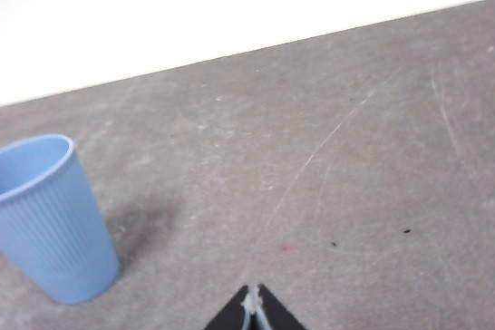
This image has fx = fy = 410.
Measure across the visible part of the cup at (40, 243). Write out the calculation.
Physical size: about 12.0 cm
Endpoints: (3, 147), (63, 303)
Size in the image = sqrt((63 - 3)^2 + (303 - 147)^2) = 167 px
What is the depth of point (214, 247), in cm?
32.4
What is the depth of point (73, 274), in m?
0.290
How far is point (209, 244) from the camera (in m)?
0.329
